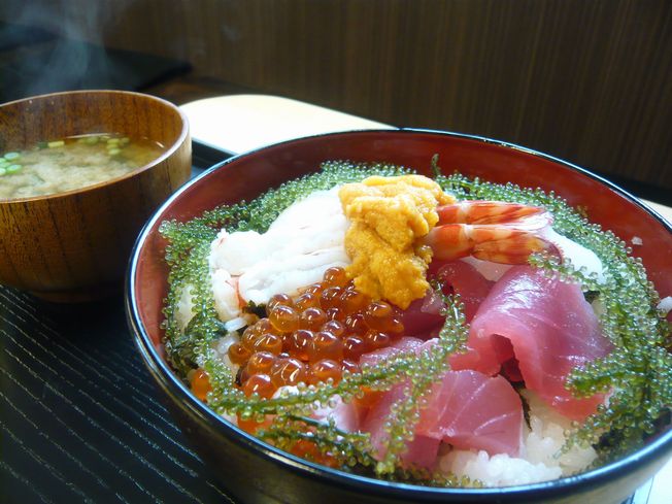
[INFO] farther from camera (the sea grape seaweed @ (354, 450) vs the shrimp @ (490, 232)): the shrimp
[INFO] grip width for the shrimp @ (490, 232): 1.9 centimetres
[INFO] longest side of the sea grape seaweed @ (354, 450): 13.6 centimetres
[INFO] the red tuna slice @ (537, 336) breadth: 3.5 centimetres
